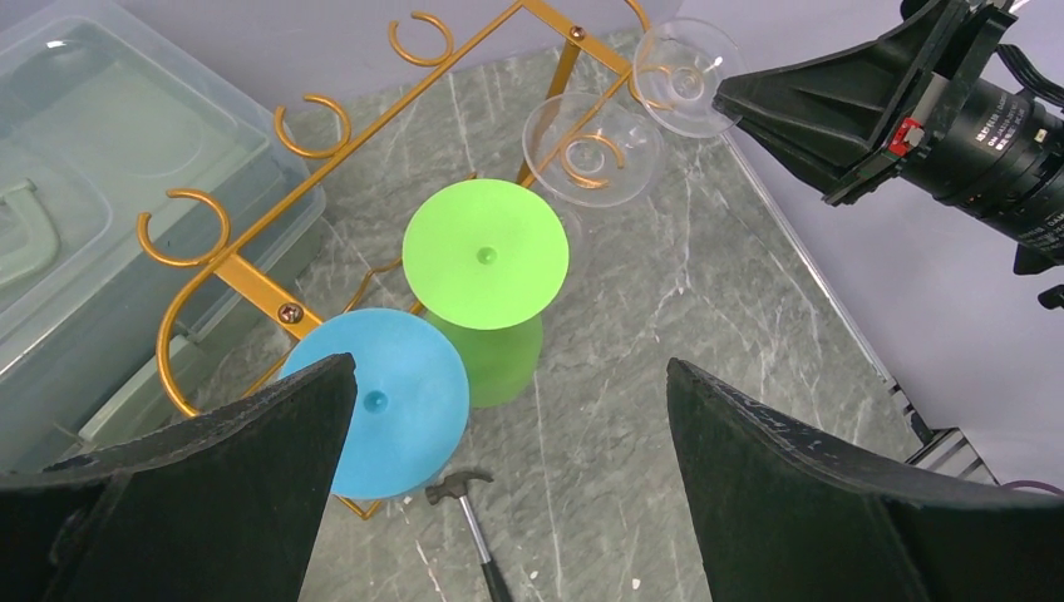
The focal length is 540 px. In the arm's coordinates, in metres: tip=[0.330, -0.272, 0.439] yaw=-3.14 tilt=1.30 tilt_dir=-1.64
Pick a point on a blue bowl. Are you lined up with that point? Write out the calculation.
Blue bowl: pixel (412, 401)
Spot straight below the gripper: (465, 420)
Error right in the image ≈ -0.022 m
Error up in the image ≈ 0.006 m
Image right, in the arm's axes = (cos(yaw), sin(yaw)) = (cos(-3.14), sin(-3.14)) = (-1.000, -0.002)
Image up, in the arm's axes = (-sin(yaw), cos(yaw)) = (0.002, -1.000)
Move = error right · image right + error up · image up = -0.022 · (-1.000, -0.002) + 0.006 · (0.002, -1.000) = (0.022, -0.006) m
Target = tip + move = (0.330, -0.272) + (0.022, -0.006) = (0.352, -0.278) m
Distance to move = √(0.022² + (-0.006)²) = 0.023 m
Lined up (within 0.02 m)? 0.023 ≥ 0.02, so no
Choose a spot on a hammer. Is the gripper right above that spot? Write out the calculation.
Hammer: pixel (452, 488)
Spot straight below the gripper: (465, 420)
Error right in the image ≈ 0.039 m, after correcting for the viewing angle (in raw pixels, the point is left of the landing spot)
Error up in the image ≈ -0.001 m
Image right, in the arm's axes = (cos(yaw), sin(yaw)) = (cos(-3.14), sin(-3.14)) = (-1.000, -0.002)
Image up, in the arm's axes = (-sin(yaw), cos(yaw)) = (0.002, -1.000)
Move = error right · image right + error up · image up = 0.039 · (-1.000, -0.002) + (-0.001) · (0.002, -1.000) = (-0.039, 0.001) m
Target = tip + move = (0.330, -0.272) + (-0.039, 0.001) = (0.291, -0.271) m
Distance to move = √((-0.039)² + 0.001²) = 0.039 m
Lined up (within 0.02 m)? 0.039 ≥ 0.02, so no
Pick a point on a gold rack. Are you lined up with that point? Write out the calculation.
Gold rack: pixel (223, 262)
Spot straight below the gripper: (465, 420)
Error right in the image ≈ -0.106 m
Error up in the image ≈ 0.062 m
Image right, in the arm's axes = (cos(yaw), sin(yaw)) = (cos(-3.14), sin(-3.14)) = (-1.000, -0.002)
Image up, in the arm's axes = (-sin(yaw), cos(yaw)) = (0.002, -1.000)
Move = error right · image right + error up · image up = -0.106 · (-1.000, -0.002) + 0.062 · (0.002, -1.000) = (0.106, -0.062) m
Target = tip + move = (0.330, -0.272) + (0.106, -0.062) = (0.436, -0.334) m
Distance to move = √(0.106² + (-0.062)²) = 0.123 m
Lined up (within 0.02 m)? 0.123 ≥ 0.02, so no
